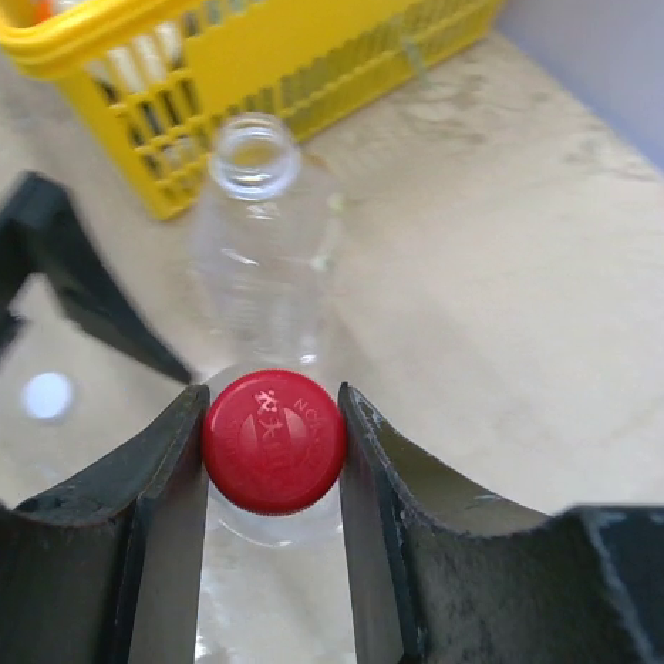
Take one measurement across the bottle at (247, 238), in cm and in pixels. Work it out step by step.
Physical size ≈ 7.9 cm
Edges: (192, 231), (333, 249)
Size in the image = √((333 - 192)² + (249 - 231)²) = 142 px
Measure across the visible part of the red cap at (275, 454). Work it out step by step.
Physical size ≈ 3.1 cm
Edges: (275, 370), (275, 513)
Size in the image = 513 - 370 = 143 px
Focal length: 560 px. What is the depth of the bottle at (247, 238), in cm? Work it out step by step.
Depth = focal length · physical size / size in the image = 560 · 7.9 / 142 = 31.2 cm
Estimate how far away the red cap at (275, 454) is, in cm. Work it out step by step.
Depth = focal length · physical size / size in the image = 560 · 3.1 / 143 = 12.1 cm
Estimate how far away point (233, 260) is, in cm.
30.2
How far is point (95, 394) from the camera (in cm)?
46.1
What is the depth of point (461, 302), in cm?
46.6
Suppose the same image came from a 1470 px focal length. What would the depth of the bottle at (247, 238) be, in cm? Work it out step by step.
Depth = focal length · physical size / size in the image = 1470 · 7.9 / 142 = 81.8 cm
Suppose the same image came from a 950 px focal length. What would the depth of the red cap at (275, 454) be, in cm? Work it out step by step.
Depth = focal length · physical size / size in the image = 950 · 3.1 / 143 = 20.6 cm
